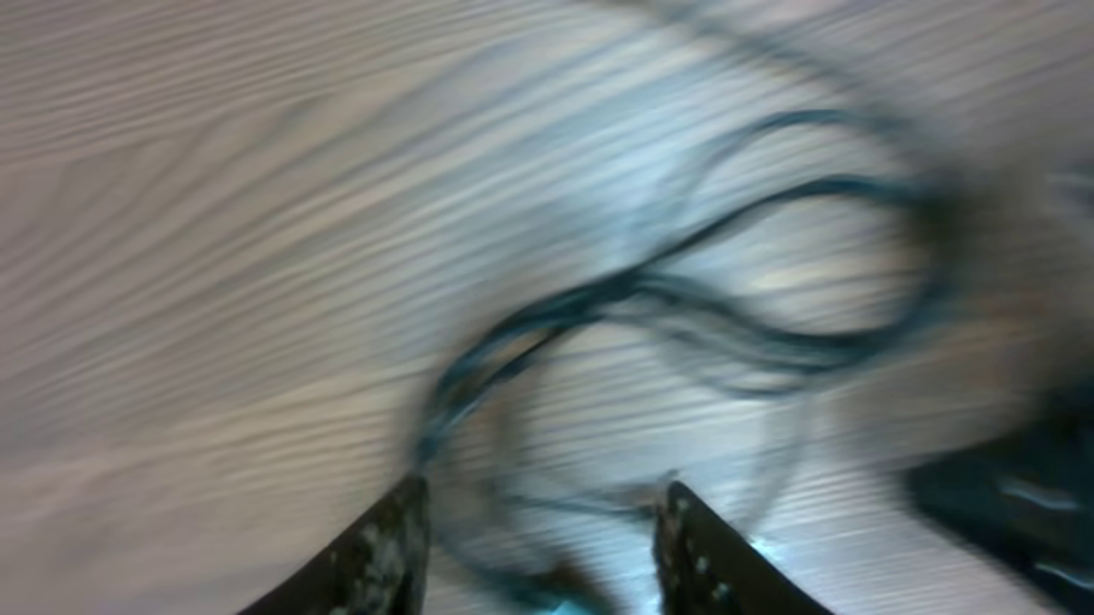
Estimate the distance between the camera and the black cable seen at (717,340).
From the viewpoint of this photo, the black cable seen at (717,340) is 23.4 centimetres away.

